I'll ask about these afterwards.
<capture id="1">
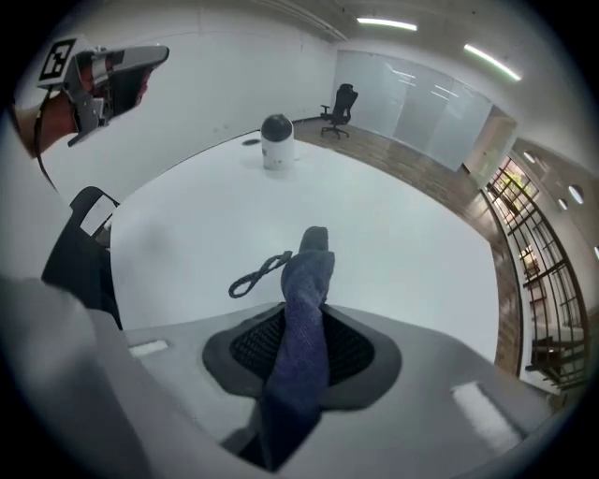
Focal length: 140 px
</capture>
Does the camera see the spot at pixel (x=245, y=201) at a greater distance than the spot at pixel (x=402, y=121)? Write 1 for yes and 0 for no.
0
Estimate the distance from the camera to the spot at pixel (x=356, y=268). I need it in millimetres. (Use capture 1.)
155 mm
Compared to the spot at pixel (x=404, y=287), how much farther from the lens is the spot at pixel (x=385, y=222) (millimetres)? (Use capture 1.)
57 mm
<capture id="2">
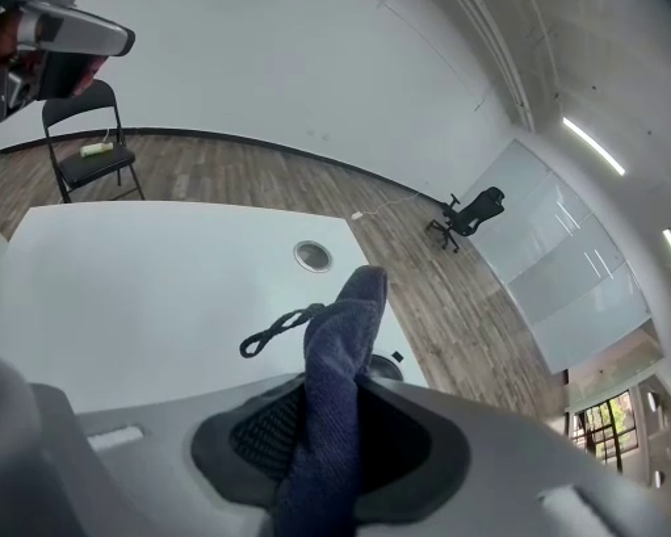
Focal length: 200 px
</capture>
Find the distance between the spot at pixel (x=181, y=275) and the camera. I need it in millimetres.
193 mm
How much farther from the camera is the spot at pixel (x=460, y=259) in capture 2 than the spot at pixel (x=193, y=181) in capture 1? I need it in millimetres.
2391 mm
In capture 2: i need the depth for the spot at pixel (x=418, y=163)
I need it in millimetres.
2956 mm
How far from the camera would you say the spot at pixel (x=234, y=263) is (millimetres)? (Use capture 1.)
152 mm
